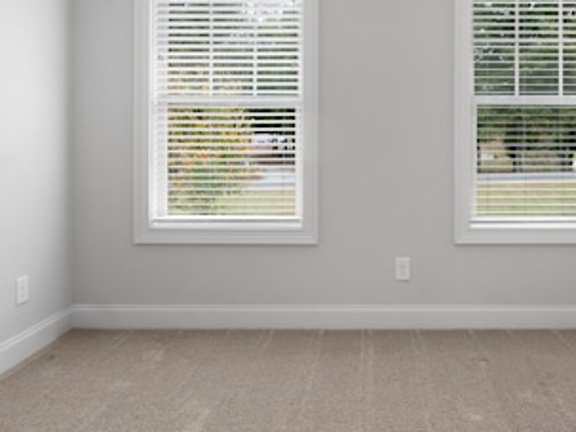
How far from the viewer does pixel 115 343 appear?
3.99m

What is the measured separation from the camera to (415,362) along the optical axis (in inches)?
135

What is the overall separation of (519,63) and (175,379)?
2.57 metres

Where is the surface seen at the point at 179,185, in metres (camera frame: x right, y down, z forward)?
(-0.64, -0.20, 4.21)

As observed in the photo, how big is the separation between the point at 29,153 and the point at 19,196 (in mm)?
240

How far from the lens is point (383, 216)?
3966 millimetres

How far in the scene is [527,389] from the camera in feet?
9.81

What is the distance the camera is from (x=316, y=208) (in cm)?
400

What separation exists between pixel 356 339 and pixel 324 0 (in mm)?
1989

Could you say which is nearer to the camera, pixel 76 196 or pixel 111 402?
pixel 111 402

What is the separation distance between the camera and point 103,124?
4165 millimetres

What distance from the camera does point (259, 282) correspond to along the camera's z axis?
4.12 metres

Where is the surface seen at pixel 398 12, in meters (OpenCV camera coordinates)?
(0.66, -1.21, 3.81)

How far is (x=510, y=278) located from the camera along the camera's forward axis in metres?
3.89

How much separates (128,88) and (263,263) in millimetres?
1321

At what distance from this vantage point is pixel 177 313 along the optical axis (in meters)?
4.20

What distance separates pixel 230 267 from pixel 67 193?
1052 millimetres

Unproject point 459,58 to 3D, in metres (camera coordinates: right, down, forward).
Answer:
(1.02, -0.94, 3.78)

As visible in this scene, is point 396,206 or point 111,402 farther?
point 396,206

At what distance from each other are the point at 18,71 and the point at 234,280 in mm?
1639

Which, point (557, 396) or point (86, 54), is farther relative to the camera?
point (86, 54)
